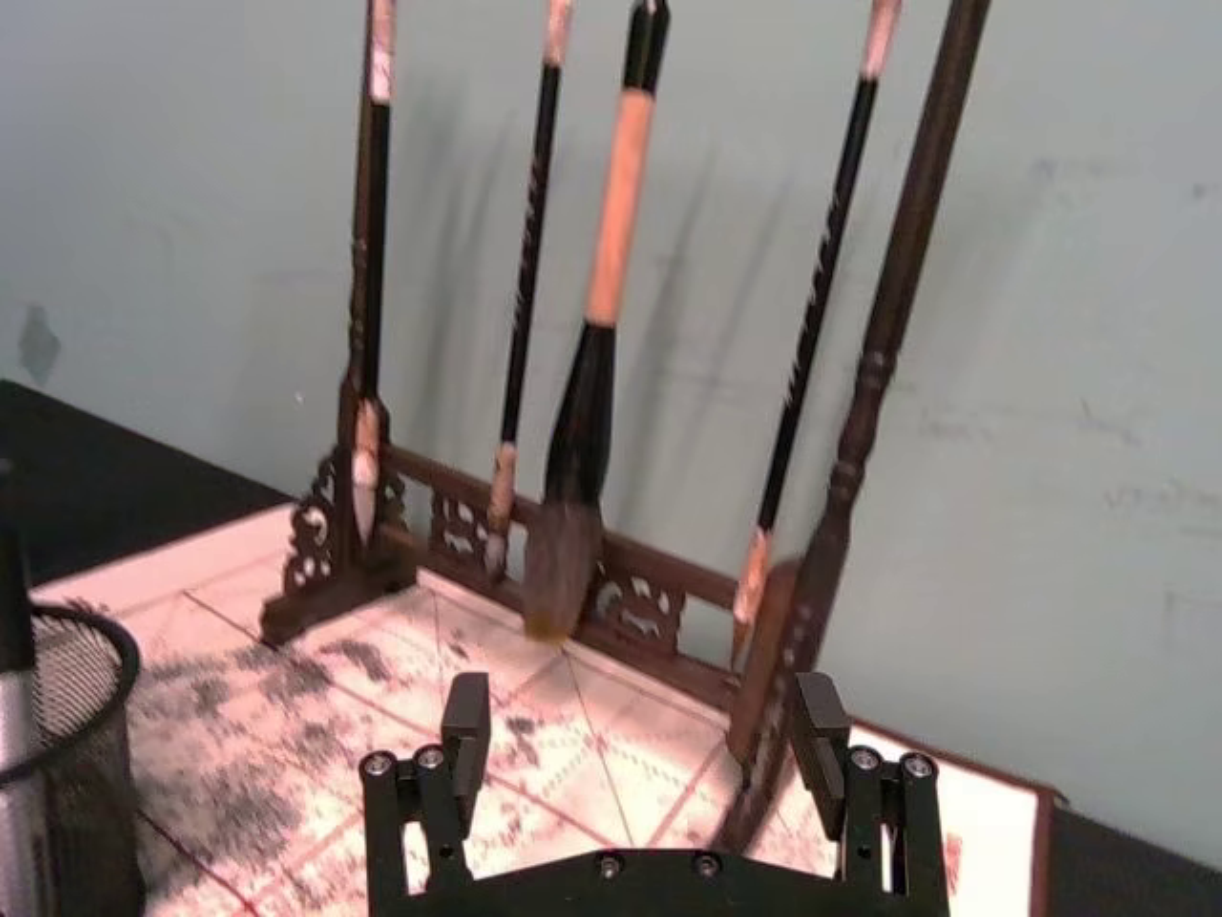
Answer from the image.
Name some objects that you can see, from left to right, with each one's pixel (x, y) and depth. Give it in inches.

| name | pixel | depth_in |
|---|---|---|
| black mesh pen holder | [79, 776] | 7.9 |
| white calligraphy practice mat | [247, 753] | 12.4 |
| calligraphy brush | [369, 205] | 13.3 |
| calligraphy brush | [566, 533] | 12.0 |
| calligraphy brush | [776, 482] | 10.8 |

